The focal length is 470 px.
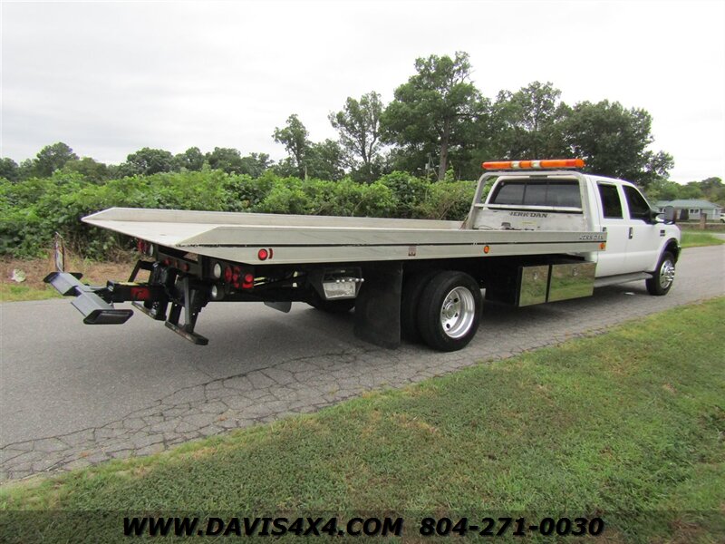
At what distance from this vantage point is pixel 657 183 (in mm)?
53594

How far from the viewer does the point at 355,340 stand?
5.46 metres

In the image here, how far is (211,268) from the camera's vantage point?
13.0ft

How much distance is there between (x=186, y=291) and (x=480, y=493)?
9.35 ft

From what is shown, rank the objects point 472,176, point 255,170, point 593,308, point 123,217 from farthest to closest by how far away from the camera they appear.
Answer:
point 255,170
point 472,176
point 593,308
point 123,217

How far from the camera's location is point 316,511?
96.1 inches

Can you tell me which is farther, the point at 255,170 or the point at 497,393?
the point at 255,170

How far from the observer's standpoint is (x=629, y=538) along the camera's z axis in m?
2.41

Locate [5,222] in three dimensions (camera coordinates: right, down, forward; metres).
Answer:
(-6.22, -0.86, 8.15)

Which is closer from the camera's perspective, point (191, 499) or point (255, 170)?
point (191, 499)

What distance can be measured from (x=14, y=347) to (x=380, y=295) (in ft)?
12.5

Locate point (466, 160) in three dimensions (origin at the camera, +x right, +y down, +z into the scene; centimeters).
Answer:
(1332, -1436, 6000)

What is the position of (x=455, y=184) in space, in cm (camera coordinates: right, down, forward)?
(282, -266, 1420)

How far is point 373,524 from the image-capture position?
2.38m

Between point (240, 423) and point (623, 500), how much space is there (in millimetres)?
2498

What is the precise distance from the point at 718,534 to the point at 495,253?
10.6 feet

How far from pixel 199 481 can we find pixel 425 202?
11600 mm

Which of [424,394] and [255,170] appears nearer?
[424,394]

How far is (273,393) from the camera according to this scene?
3.94m

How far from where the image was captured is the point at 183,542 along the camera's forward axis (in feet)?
7.23

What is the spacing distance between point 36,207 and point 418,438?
28.3 feet

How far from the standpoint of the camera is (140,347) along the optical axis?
493 centimetres

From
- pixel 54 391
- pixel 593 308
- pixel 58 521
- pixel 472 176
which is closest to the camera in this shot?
pixel 58 521
